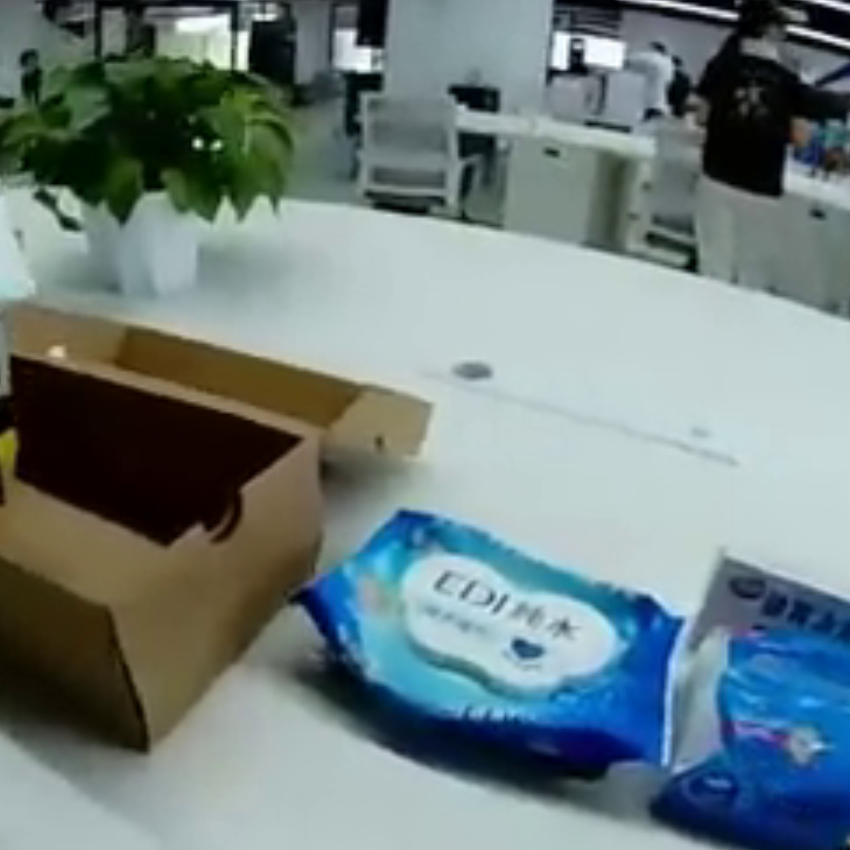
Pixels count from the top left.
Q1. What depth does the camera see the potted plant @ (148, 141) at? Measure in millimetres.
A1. Roughly 713 millimetres.

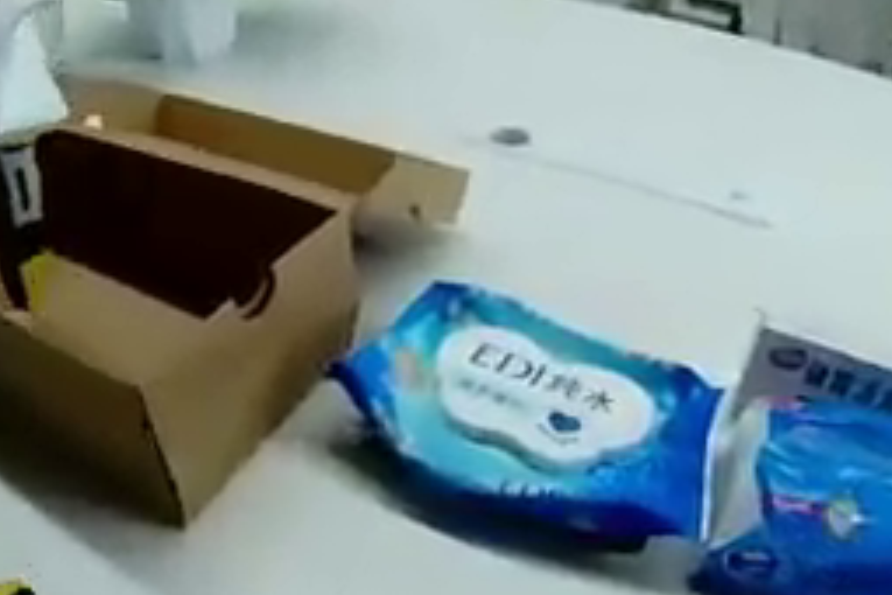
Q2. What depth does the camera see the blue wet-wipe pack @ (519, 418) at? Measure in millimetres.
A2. Roughly 329 millimetres.

